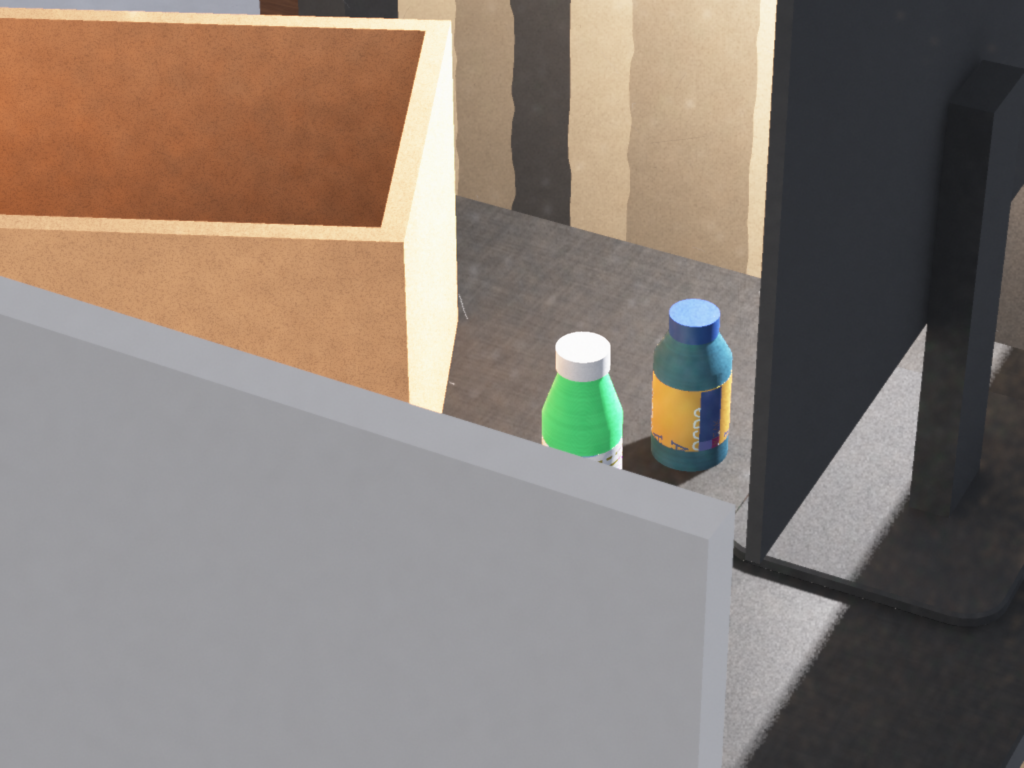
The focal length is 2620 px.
> is the camera less than 3 ft away from the bottle @ [691, 389]
no
> Of point [914, 433] and point [0, 618], which lies nearer to the camera?
point [0, 618]
> So how far away from us is point [932, 494] in this picture?
about 5.0 ft
> Is the camera more than 3 ft away from point [463, 348]?
yes
> Please report the distance between the lens and point [981, 499].
about 5.1 ft
> What depth does the camera see point [16, 181] at?
about 5.5 ft
